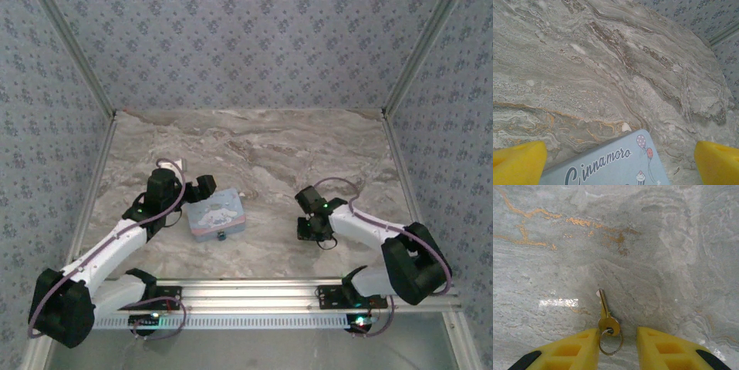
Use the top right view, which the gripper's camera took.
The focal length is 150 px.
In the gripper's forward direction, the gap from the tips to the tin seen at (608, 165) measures 42 millimetres.
